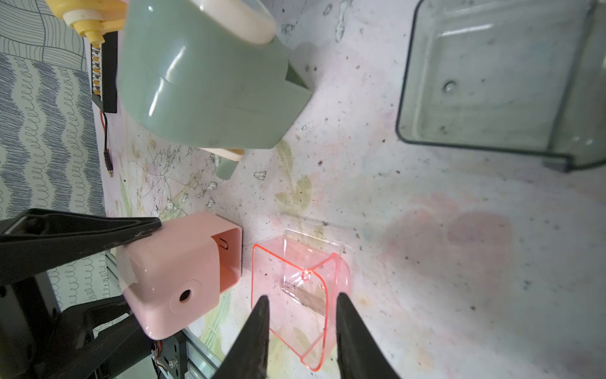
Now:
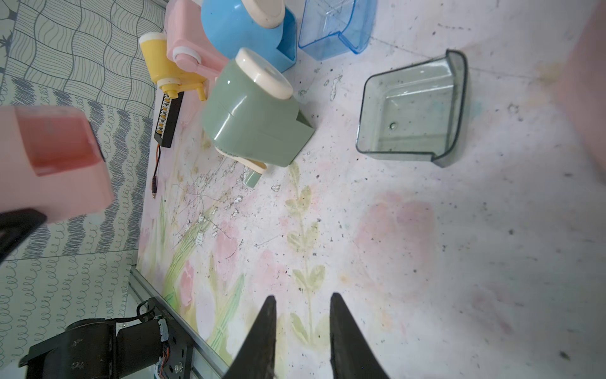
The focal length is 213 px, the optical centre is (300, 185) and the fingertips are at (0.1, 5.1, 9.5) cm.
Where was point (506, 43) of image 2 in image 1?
out of view
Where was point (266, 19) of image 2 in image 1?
out of view
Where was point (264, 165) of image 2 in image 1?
[240, 150]
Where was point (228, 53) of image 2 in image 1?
out of view
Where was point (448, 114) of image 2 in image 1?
[568, 65]
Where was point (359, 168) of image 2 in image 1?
[386, 154]
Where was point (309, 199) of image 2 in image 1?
[309, 195]
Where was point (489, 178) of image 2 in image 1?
out of view
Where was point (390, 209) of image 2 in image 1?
[437, 220]
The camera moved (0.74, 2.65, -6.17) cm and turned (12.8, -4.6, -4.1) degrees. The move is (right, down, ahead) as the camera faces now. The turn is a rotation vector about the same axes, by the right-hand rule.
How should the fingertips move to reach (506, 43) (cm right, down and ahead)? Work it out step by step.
Match in image 1: out of view, so can't triangulate
Depth ≈ 12.0 cm
Right of the camera ≈ 11.7 cm
Down from the camera ≈ -7.5 cm
Offset = (right, down, depth) - fingertips = (11.7, -7.5, 12.0) - (0.1, 5.1, 9.5) = (11.6, -12.6, 2.5) cm
If I closed now, would that point be between the fingertips? no
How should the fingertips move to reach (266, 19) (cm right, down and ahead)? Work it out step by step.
Match in image 1: out of view, so can't triangulate
Depth ≈ 18.2 cm
Right of the camera ≈ -2.9 cm
Down from the camera ≈ -13.3 cm
Offset = (right, down, depth) - fingertips = (-2.9, -13.3, 18.2) - (0.1, 5.1, 9.5) = (-3.0, -18.4, 8.7) cm
If I closed now, would that point be between the fingertips? no
